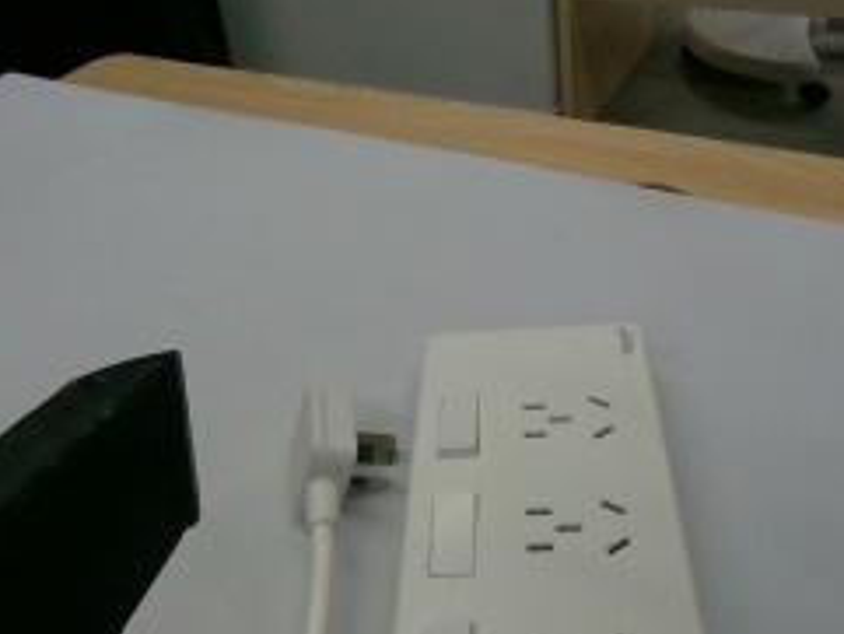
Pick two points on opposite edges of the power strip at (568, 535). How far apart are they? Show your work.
Real span ≈ 8.3 cm
Endpoints: (407, 535), (681, 535)
Span in the image = 681 − 407 = 274 px
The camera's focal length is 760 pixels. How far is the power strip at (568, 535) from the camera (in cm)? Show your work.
Distance from the camera = focal length × real span ÷ span in the image = 760 × 8.3 ÷ 274 = 23.0 cm
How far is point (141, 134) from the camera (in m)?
0.523
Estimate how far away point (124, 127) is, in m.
0.535
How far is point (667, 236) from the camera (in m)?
0.380
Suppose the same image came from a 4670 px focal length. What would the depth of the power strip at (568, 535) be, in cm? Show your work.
Distance from the camera = focal length × real span ÷ span in the image = 4670 × 8.3 ÷ 274 = 141.5 cm
